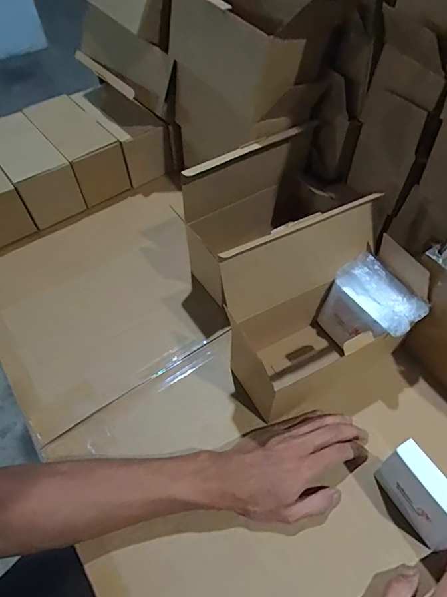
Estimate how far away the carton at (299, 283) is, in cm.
44.9
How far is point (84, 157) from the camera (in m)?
0.678
